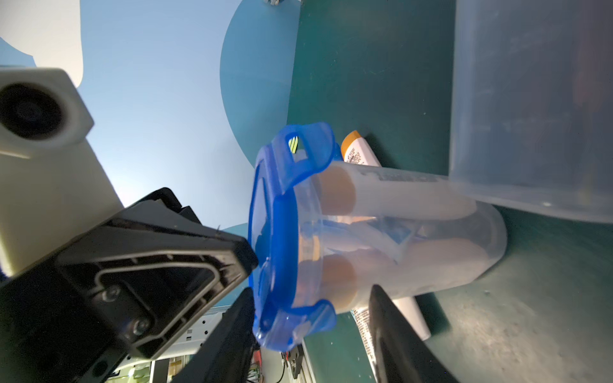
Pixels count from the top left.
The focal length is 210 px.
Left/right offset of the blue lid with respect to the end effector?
left: 9 millimeters
